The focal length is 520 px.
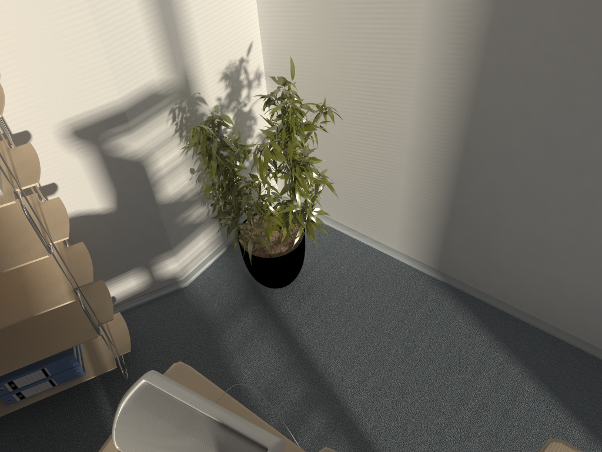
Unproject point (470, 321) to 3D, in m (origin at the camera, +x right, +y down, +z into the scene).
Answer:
(0.81, 0.46, 2.50)

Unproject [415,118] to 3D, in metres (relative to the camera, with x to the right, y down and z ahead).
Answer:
(0.48, -0.45, 2.18)

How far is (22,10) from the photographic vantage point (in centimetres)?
163

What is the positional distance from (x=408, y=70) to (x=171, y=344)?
1.63m

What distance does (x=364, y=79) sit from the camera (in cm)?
222

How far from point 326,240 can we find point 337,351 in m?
0.70

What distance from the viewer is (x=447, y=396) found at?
2.24m

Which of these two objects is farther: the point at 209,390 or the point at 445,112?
the point at 445,112

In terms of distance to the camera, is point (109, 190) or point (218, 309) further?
point (218, 309)

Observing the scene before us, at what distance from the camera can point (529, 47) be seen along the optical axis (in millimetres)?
1719

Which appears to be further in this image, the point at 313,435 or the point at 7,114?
the point at 313,435

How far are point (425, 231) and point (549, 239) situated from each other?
59 cm

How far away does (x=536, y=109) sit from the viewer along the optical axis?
6.01 ft

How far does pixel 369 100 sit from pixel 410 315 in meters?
1.04

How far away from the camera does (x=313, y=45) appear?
2283mm

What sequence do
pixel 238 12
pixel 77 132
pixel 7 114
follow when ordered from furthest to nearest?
pixel 238 12, pixel 77 132, pixel 7 114

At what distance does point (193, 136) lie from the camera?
2033 mm

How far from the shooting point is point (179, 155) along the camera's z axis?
233 centimetres

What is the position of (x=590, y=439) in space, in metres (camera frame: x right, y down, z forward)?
(1.16, 0.85, 2.09)

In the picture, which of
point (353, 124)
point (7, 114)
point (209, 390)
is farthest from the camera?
point (353, 124)

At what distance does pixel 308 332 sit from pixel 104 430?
986 mm

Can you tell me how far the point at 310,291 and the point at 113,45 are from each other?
4.80 feet

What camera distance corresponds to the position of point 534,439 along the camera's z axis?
82.7 inches
